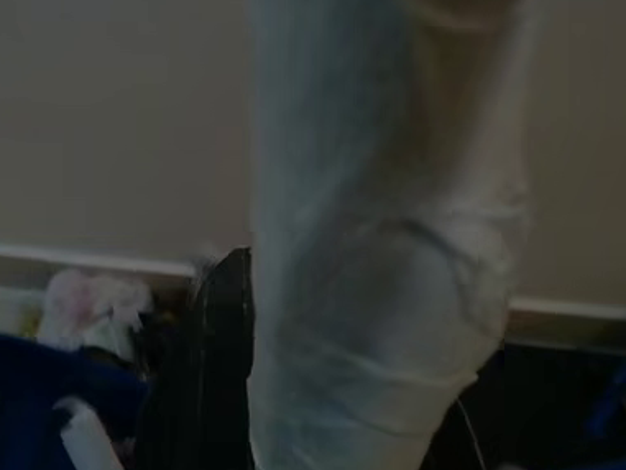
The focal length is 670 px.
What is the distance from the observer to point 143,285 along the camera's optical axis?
0.833 m

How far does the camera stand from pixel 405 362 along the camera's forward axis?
0.057 meters

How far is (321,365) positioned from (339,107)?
22 mm

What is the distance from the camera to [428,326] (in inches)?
2.21

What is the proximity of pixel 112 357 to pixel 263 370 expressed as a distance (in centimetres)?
77.6

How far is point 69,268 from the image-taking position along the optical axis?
82.1 cm

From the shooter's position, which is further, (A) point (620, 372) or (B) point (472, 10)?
(A) point (620, 372)

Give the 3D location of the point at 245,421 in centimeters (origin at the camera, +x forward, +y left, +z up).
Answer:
(6.7, 0.7, -1.8)

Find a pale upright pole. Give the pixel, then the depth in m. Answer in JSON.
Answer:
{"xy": [390, 222], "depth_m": 0.052}

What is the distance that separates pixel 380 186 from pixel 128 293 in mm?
810

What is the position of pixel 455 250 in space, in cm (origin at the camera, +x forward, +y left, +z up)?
(5.3, -1.1, -0.1)

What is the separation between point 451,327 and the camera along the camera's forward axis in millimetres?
57

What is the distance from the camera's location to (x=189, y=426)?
0.066m

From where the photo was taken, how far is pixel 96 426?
1.904ft

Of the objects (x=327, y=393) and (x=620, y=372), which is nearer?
(x=327, y=393)

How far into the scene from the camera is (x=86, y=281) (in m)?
0.823
